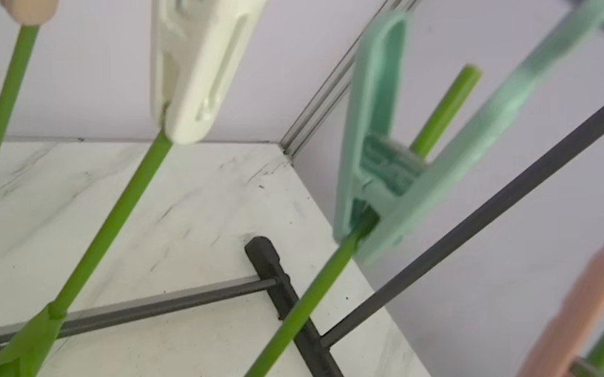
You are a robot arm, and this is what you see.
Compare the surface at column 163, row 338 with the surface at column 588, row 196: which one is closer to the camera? The surface at column 163, row 338, by the look of it.
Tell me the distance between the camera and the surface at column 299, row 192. Roughly 82.8 centimeters from the viewpoint.
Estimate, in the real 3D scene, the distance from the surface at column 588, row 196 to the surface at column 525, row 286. Roughly 13.4 centimeters in a straight line.
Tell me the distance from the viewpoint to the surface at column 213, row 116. Maybe 11.7 centimeters.
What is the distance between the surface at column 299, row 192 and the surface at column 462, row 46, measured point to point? That's roughly 31.4 centimeters.
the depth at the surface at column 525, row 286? Somewhere near 71.1 centimeters.
